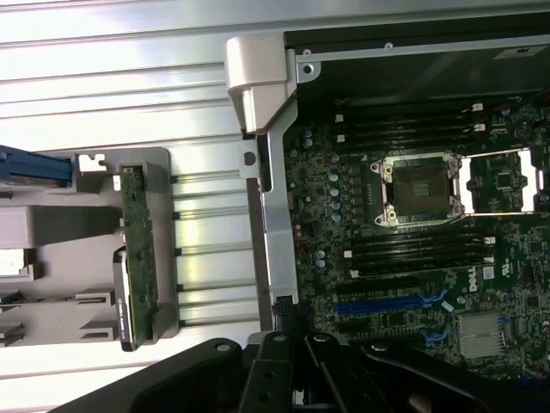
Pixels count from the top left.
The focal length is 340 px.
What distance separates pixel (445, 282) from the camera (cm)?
Depth: 35.8cm.
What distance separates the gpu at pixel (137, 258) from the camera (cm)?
Depth: 30.4cm.
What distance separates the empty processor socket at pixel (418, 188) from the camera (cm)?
Depth: 35.3cm.
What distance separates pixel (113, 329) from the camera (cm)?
Depth: 34.3cm.
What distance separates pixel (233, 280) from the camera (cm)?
Depth: 37.2cm.
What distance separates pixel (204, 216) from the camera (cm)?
Depth: 37.2cm.
